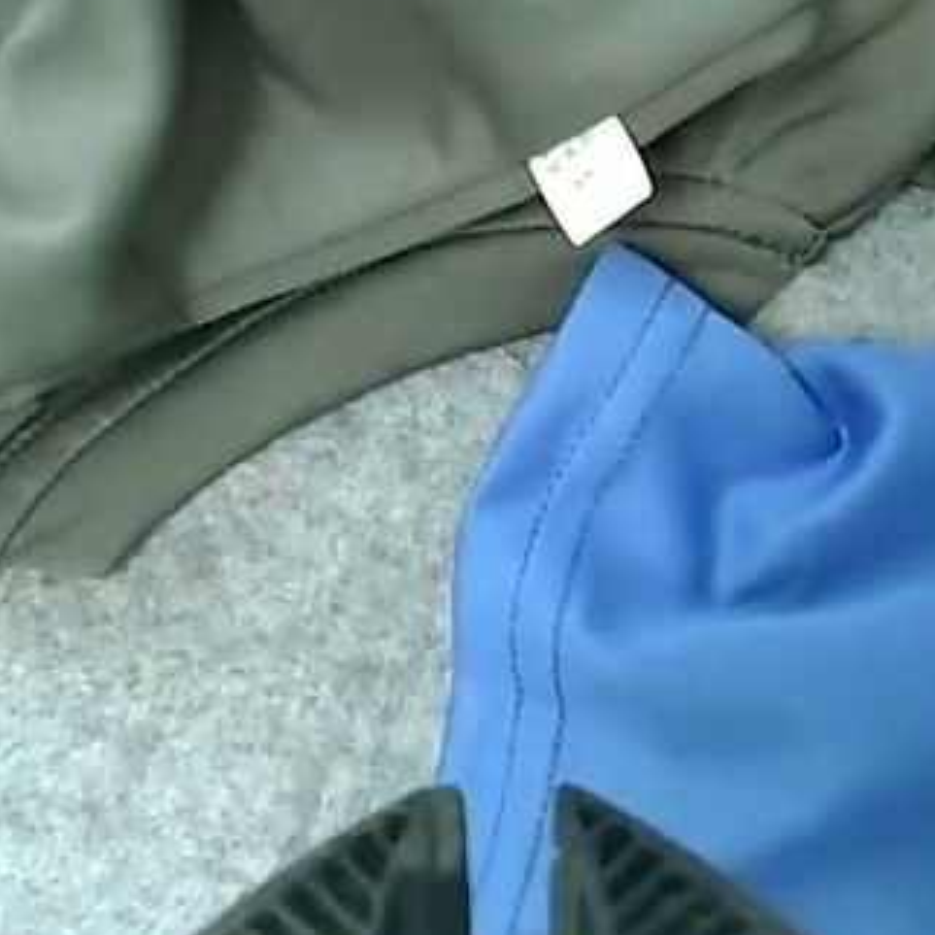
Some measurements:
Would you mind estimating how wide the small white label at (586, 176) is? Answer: 14 mm.
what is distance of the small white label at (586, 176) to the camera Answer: 175 mm.
